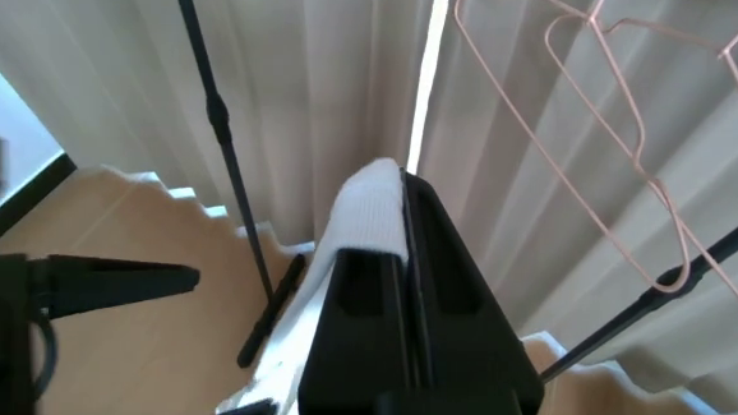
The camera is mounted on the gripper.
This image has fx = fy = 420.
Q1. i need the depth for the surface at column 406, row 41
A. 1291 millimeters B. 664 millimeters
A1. B

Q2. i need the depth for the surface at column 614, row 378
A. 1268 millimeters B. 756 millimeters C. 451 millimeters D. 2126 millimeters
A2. A

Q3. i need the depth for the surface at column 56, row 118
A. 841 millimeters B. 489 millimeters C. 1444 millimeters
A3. C

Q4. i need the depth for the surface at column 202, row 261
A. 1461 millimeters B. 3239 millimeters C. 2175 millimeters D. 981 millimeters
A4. A

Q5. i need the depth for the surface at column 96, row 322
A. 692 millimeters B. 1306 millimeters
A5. B

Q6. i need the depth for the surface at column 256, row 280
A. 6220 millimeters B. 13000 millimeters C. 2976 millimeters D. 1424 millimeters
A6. D

